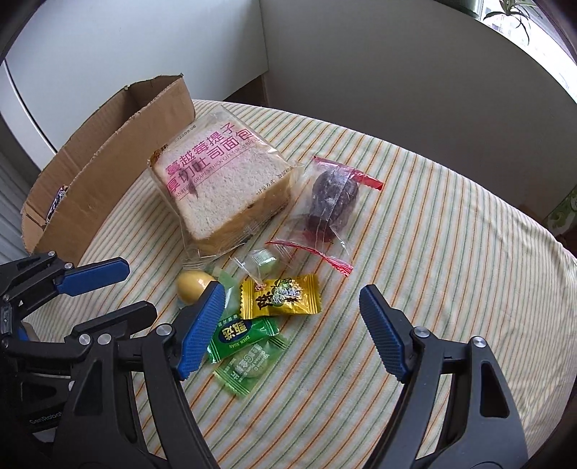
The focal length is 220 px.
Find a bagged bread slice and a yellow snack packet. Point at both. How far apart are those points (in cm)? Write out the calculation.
Bagged bread slice: at (225, 181), depth ≈ 13.8 cm
Yellow snack packet: at (287, 295), depth ≈ 12.6 cm
Difference across the image ≈ 8.0 cm
Depth difference = 13.8 − 12.6 = 1.2 cm
Total distance = √(difference across the image² + depth difference²) = √(8.0² + 1.2²) = 8.1 cm
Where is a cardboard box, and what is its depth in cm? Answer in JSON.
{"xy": [109, 152], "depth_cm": 14.6}
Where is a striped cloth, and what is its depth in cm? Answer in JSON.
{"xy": [467, 266], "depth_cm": 13.0}
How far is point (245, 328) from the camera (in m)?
0.119
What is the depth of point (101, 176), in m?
0.149
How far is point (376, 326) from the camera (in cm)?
8.5
